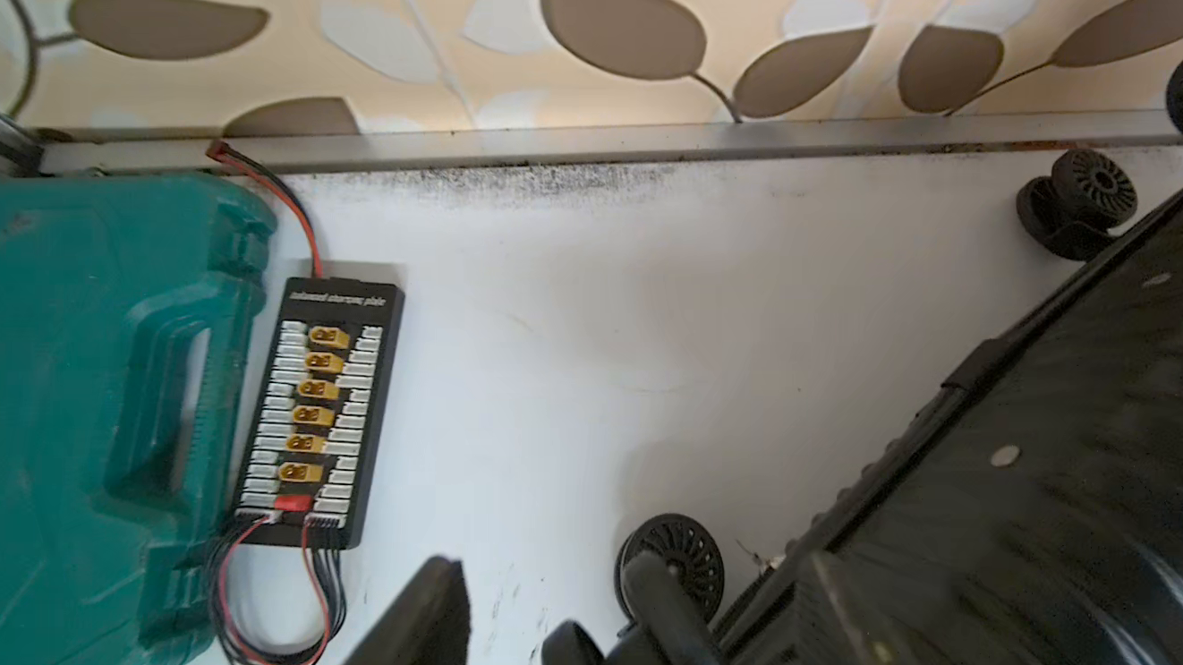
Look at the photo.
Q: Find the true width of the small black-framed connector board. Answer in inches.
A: 2.8
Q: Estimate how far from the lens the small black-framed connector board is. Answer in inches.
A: 12.7
